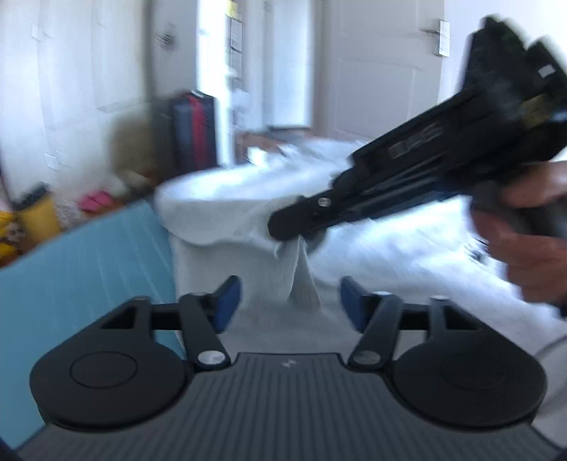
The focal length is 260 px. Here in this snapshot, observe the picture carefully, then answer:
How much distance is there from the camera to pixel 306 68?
2286mm

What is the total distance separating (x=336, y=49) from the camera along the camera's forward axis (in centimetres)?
145.1

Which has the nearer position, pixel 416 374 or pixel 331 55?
pixel 416 374

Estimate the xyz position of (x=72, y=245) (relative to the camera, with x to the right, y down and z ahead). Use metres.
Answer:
(-0.314, 0.025, 0.293)

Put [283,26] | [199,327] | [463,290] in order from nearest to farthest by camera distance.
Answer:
[199,327] < [463,290] < [283,26]

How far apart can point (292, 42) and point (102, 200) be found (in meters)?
2.251

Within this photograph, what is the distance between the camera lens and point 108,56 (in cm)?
106.5

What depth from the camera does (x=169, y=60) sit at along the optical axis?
3.867ft

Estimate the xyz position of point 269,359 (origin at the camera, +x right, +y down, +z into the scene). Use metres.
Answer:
(-0.005, 0.033, 0.062)

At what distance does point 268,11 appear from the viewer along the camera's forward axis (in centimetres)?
202.2

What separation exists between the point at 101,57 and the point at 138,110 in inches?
18.31

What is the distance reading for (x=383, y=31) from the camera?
1.163 meters

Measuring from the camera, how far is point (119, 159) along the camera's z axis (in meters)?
1.411

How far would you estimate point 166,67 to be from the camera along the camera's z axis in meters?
1.233

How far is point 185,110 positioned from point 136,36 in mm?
986

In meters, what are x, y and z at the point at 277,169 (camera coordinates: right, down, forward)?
(-0.017, -0.101, 0.450)

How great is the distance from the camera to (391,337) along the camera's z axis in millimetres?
69

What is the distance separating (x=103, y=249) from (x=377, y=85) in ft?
5.196

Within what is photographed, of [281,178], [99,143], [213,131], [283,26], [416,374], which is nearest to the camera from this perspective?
[416,374]

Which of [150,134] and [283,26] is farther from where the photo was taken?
[283,26]

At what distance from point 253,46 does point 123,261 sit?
102.45 inches

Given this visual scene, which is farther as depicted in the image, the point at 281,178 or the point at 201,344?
the point at 281,178

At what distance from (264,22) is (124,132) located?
1814 mm
